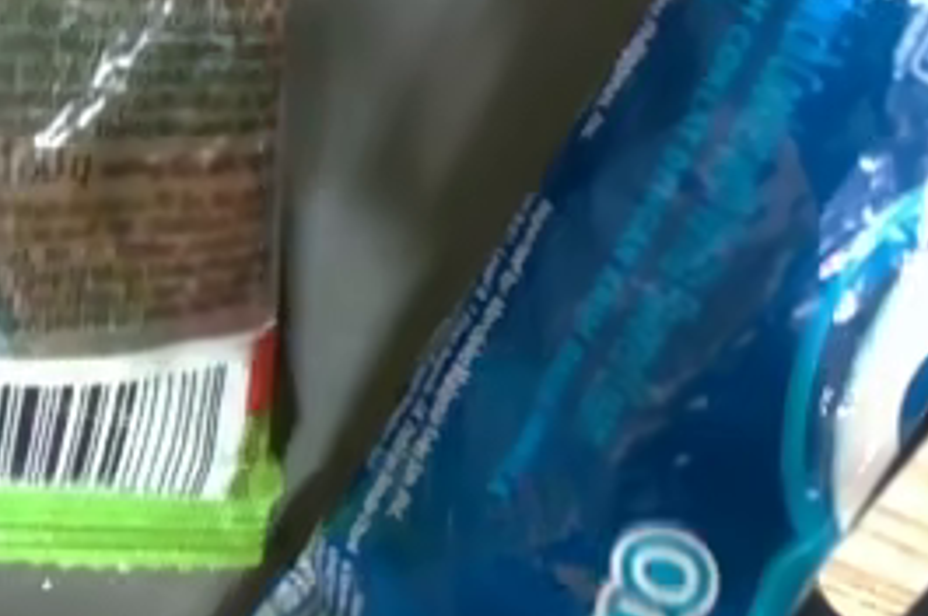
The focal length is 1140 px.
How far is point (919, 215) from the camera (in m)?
0.083
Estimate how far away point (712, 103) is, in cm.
8.2
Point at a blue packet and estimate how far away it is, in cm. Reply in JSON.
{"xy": [772, 288], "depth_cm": 8.3}
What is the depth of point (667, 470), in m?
0.089
